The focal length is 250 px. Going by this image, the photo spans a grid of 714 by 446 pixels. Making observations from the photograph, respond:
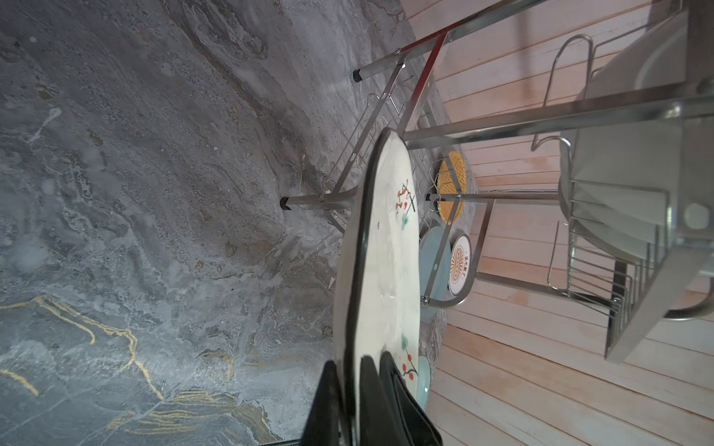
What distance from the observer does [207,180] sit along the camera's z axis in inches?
10.17

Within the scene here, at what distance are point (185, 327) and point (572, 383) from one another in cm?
86.3

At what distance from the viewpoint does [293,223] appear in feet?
1.10

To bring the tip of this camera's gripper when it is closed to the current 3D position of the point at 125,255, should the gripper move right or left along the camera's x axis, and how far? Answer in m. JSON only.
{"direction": "left", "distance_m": 0.194}

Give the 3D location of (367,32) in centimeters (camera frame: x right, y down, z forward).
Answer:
(3.0, -30.1, 40.7)

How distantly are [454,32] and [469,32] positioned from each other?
0.051 feet

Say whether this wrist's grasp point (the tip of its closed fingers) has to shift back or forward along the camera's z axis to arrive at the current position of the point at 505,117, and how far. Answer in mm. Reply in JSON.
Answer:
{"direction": "forward", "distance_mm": 84}

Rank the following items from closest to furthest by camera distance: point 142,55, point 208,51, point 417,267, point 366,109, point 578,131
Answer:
point 417,267, point 578,131, point 142,55, point 208,51, point 366,109

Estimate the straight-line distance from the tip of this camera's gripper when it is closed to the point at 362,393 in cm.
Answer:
2.0

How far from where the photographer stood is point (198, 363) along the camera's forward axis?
26.8cm

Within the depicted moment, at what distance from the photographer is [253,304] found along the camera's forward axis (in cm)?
30.4

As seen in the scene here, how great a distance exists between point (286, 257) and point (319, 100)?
209 millimetres

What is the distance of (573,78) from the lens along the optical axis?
50.4 centimetres

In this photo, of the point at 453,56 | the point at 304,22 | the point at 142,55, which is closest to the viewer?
the point at 142,55

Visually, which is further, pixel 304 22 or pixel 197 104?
pixel 304 22

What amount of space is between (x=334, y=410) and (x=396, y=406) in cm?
3.2

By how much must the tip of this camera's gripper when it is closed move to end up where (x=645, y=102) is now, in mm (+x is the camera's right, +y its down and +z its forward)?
(158, -115, 39)

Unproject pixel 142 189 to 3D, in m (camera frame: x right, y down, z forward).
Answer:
(-0.184, -0.034, 0.222)

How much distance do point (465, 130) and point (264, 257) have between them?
24.9 centimetres

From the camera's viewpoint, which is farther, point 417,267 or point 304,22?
point 304,22

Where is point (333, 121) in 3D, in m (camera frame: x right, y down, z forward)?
(-0.024, -0.150, 0.371)

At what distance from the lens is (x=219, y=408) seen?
0.948 feet

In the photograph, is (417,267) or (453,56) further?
(453,56)

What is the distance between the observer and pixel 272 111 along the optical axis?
0.30 m

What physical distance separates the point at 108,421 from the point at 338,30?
0.49 metres

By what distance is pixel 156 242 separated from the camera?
0.763ft

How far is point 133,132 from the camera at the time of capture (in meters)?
0.21
